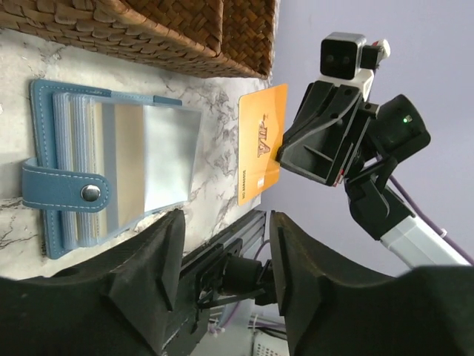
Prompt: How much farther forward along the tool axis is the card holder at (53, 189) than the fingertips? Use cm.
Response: About 1.1 cm.

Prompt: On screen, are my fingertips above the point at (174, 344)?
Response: Yes.

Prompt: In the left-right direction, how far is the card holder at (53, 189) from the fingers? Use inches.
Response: Left by 3.5 in.

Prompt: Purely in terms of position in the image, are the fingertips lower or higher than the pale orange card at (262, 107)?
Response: Lower.

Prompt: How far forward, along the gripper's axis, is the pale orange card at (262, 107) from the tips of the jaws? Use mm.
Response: About 89 mm.

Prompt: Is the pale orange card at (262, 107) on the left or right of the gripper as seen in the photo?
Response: Right.

